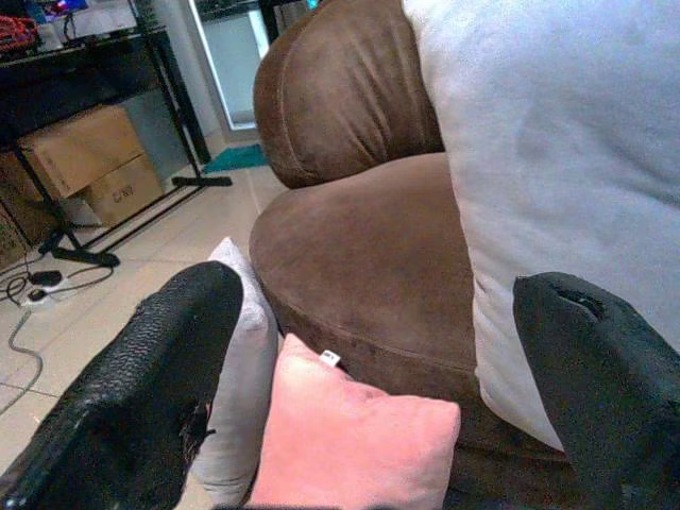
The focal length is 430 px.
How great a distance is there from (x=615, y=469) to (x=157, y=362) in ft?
0.239

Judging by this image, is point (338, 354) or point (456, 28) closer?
point (456, 28)

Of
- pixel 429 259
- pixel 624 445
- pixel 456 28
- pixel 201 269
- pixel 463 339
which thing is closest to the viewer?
pixel 624 445

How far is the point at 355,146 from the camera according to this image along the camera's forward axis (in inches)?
32.98

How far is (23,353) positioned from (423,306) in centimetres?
127.3

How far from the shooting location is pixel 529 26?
0.769 feet

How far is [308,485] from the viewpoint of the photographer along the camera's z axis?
0.483m

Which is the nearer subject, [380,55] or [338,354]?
[338,354]

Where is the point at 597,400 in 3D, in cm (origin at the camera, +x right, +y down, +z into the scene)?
(4.4, 2.5, 7.5)

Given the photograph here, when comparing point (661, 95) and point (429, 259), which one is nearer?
point (661, 95)

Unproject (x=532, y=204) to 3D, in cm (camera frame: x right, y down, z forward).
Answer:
(11.5, -3.1, 26.5)

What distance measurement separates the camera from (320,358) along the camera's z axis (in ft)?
1.851

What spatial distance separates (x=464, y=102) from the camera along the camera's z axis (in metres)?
0.278

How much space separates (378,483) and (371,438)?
4.3 centimetres

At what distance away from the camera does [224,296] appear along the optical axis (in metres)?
0.090

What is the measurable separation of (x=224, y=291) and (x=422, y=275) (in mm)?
423

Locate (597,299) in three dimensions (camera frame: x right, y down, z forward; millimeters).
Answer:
(47, 8, 80)

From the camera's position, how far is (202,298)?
3.08 inches

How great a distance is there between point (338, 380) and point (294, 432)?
78mm

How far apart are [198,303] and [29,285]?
1.890 m

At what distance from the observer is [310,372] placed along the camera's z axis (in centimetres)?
54.5

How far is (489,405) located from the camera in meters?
0.396

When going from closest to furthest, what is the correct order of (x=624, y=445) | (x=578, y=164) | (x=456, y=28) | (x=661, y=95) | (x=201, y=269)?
1. (x=624, y=445)
2. (x=201, y=269)
3. (x=661, y=95)
4. (x=578, y=164)
5. (x=456, y=28)
